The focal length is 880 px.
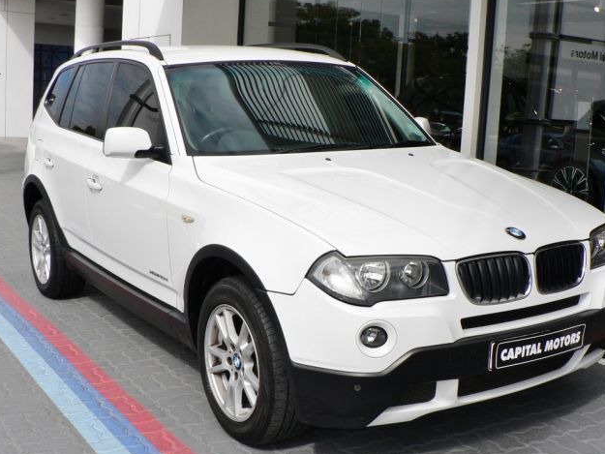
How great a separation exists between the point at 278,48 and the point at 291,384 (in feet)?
10.2

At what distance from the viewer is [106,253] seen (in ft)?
17.4

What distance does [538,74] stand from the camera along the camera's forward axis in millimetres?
8896

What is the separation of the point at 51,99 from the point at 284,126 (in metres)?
2.68

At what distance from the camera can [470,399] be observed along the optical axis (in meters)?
3.61

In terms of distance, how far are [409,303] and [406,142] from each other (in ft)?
6.33

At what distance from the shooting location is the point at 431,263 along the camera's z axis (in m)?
3.50

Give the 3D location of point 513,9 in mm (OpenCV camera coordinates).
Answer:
(2132, -2200, 8911)

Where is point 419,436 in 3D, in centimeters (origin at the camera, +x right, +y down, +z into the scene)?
(55, 98, 411)

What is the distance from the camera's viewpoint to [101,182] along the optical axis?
5.29 metres

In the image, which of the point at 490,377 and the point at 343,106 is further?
the point at 343,106

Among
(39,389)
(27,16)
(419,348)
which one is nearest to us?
(419,348)

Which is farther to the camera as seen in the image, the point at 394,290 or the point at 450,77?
the point at 450,77

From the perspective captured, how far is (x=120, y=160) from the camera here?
16.8ft

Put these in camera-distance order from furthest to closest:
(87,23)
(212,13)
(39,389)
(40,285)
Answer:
(87,23) → (212,13) → (40,285) → (39,389)

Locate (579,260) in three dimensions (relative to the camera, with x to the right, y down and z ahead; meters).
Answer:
(1.26, 0.15, 3.98)

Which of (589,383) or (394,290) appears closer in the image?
(394,290)

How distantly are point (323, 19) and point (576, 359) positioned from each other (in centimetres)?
931

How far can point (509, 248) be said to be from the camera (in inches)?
145

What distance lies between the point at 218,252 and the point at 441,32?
267 inches

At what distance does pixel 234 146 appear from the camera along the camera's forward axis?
4.60 metres

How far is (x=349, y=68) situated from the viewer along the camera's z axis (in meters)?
5.64

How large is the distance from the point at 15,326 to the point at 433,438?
3.17 m
